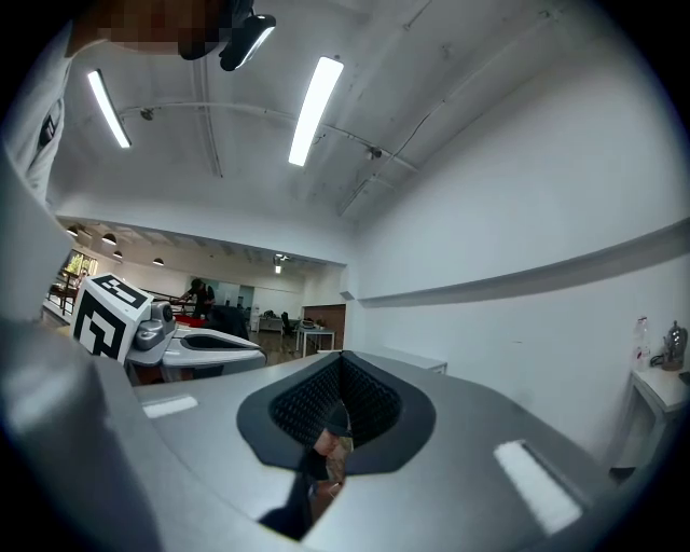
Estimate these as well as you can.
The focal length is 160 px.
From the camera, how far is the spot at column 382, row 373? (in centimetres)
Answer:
I'd say 7.7 cm.
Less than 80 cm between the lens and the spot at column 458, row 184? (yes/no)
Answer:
no
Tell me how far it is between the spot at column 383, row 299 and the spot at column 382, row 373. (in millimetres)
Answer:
I'd say 2525 mm.
